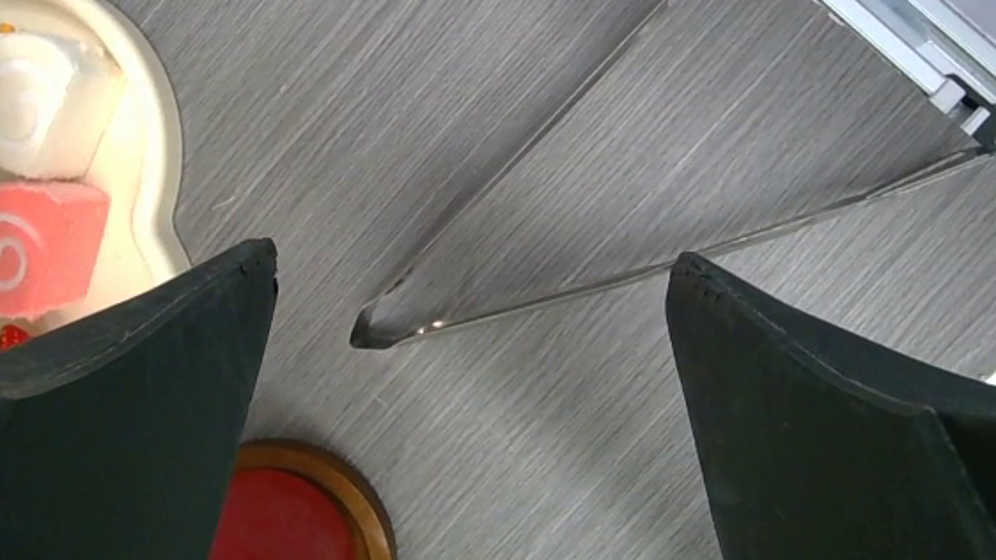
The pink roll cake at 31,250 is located 23.2 cm from the end effector's fingertips.
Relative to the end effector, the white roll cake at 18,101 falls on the left.
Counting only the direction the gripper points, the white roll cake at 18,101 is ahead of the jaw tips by 12.6 cm.
